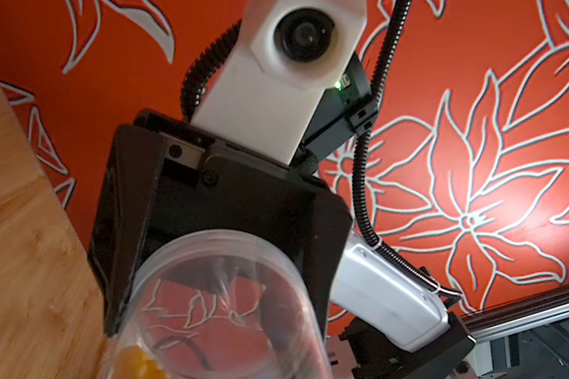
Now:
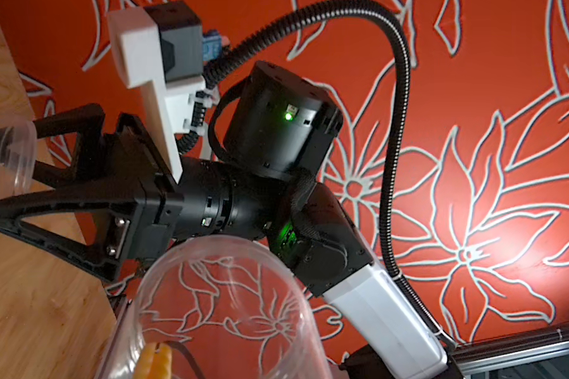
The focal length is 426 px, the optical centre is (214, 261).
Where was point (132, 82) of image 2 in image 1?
moved
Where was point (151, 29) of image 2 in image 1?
moved
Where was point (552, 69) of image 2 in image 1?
[544, 20]
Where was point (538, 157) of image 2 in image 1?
[536, 114]
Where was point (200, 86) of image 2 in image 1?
moved
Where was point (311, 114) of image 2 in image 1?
moved
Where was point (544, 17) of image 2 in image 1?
out of view
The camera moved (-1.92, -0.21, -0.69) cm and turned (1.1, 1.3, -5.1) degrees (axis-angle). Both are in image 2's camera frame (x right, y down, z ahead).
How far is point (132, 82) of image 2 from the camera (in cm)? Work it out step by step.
Same point in image 1: it moved, so can't triangulate
Depth ~ 23.4 cm
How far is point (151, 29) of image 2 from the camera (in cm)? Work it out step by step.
Same point in image 1: it moved, so can't triangulate
Depth ~ 22.7 cm
